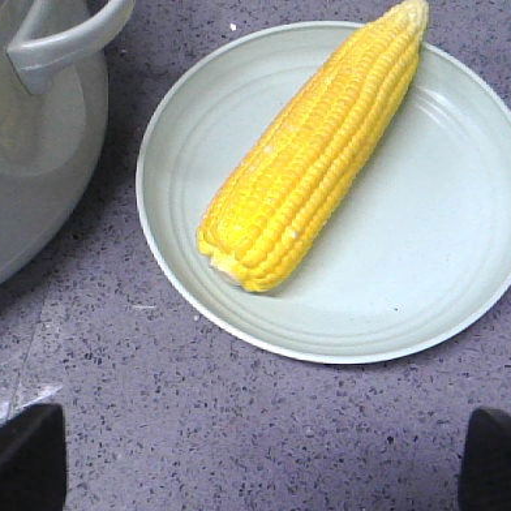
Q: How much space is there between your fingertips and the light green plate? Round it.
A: approx. 23 centimeters
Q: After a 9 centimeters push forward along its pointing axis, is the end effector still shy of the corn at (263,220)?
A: yes
